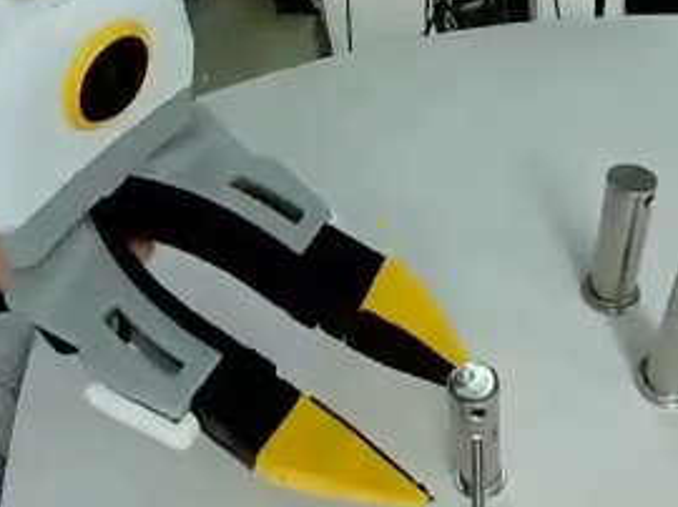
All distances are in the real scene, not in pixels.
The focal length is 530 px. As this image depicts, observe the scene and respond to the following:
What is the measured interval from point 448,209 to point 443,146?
0.216 ft

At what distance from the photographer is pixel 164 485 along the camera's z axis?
198mm

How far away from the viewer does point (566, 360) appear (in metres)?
0.196

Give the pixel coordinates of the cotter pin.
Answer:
(478, 490)

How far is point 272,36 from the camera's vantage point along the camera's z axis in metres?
3.067

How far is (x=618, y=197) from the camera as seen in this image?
17.4cm

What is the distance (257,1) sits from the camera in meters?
3.937

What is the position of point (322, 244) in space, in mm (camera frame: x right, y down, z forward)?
(-5, -3, 162)

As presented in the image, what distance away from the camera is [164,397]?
0.420 feet

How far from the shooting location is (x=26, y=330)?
30.4 cm

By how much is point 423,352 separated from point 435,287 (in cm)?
9.0

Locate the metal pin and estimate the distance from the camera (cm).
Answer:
(475, 420), 12.9 cm

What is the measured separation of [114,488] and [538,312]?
0.202 meters

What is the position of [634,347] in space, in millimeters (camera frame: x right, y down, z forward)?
(120, 37, 192)

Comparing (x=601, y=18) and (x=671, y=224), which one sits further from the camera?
(x=601, y=18)

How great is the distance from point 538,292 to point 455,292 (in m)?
0.038

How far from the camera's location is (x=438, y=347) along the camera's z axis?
15.5 centimetres

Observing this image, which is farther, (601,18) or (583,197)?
(601,18)

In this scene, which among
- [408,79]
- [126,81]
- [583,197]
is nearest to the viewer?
[126,81]
